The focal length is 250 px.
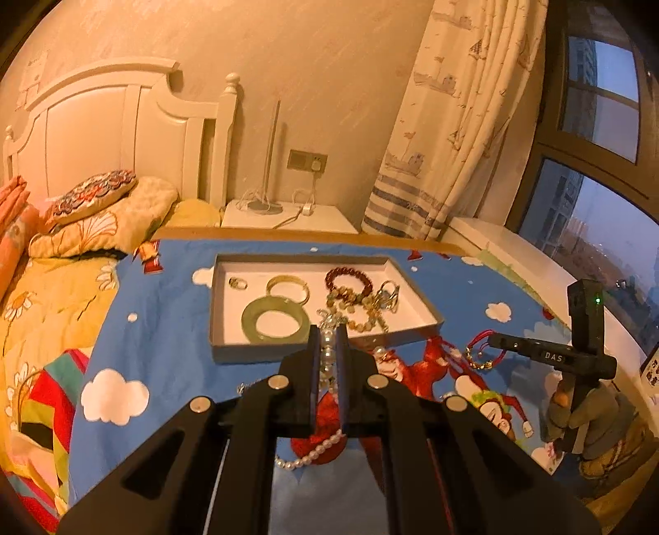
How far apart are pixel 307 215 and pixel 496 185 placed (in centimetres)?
78.8

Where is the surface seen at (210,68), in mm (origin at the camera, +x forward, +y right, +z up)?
(711, -489, 841)

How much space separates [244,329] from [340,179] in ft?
3.442

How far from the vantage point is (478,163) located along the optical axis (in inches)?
25.99

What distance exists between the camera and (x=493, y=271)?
0.588m

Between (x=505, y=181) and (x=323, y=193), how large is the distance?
835 mm

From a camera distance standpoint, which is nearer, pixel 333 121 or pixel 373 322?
pixel 373 322

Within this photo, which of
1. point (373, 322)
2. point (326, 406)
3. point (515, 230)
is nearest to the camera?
point (326, 406)

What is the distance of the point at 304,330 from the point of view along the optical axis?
0.899 feet

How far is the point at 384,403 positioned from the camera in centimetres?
7.1

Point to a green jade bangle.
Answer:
(275, 319)

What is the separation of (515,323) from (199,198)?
3.961ft

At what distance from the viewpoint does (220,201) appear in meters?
1.007

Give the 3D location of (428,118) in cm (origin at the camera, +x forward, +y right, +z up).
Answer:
(77.5, 37.7, 57.3)

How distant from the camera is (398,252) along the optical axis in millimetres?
541

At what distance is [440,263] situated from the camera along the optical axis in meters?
0.550

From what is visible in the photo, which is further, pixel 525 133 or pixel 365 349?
pixel 525 133

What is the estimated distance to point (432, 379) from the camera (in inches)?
10.52
